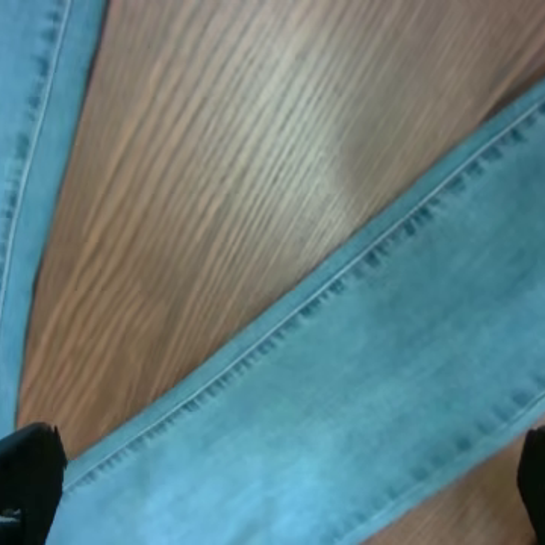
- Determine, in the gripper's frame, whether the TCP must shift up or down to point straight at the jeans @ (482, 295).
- down
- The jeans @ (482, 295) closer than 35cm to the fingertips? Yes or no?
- yes
